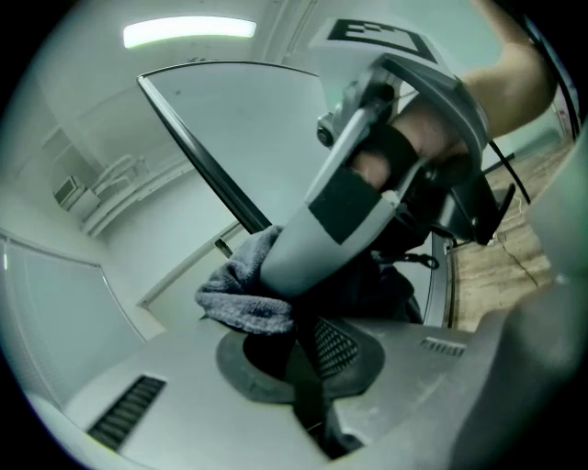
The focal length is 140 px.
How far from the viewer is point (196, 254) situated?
1.537 metres

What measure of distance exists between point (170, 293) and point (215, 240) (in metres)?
0.896

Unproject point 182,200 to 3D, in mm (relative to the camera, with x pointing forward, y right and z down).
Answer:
(1518, -1485, -455)

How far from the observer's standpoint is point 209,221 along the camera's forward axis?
166.9 centimetres

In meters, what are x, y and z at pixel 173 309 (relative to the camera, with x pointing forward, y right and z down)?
(1.239, -1.475, 0.919)

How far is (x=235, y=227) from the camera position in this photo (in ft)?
6.296

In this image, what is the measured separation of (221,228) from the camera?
1.743 m

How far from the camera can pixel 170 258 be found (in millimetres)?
1357

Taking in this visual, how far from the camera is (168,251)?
1360 mm

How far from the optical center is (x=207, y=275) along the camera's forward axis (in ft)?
5.152

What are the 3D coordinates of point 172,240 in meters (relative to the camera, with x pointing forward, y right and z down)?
(1.406, -1.530, 0.068)

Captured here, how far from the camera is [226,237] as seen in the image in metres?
1.853

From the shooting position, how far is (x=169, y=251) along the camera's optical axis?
136.4cm

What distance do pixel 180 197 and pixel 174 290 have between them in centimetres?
119.7
